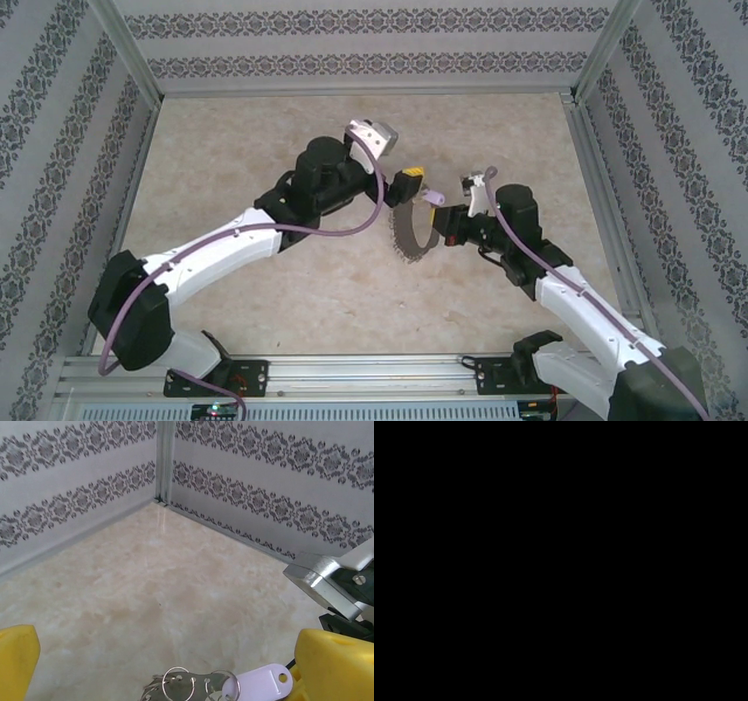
1. Which way, and how far, should the hand shift sideways to be centered on the tag @ (261,682)? Roughly is fine.
Right 6 centimetres.
2. How far should the fingers shift up or down, in the wrist frame, to be in line with the tag @ (261,682)? Roughly is fine.
Down 9 centimetres.
